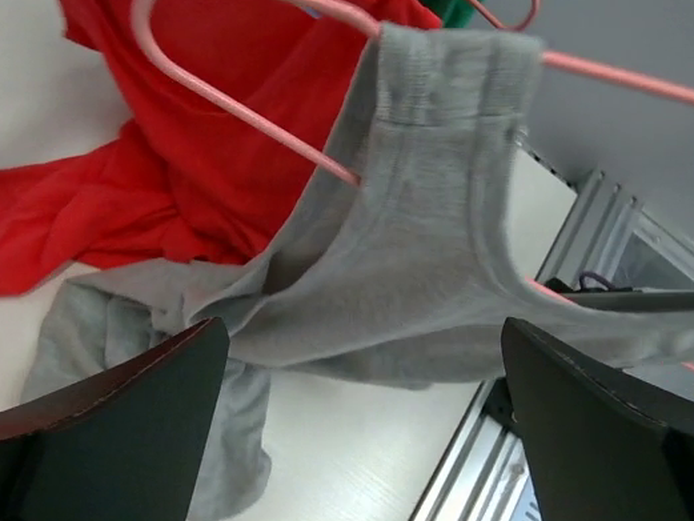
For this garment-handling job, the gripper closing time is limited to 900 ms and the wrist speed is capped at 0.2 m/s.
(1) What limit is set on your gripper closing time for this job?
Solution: My gripper closing time is limited to 900 ms.
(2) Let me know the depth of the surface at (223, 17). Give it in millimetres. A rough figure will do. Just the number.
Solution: 338
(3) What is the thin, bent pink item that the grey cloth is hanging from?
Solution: A clothes hanger
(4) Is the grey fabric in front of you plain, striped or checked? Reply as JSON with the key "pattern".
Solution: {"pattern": "plain"}
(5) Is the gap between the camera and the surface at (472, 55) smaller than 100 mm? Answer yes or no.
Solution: no
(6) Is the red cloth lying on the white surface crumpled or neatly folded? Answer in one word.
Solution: Crumpled
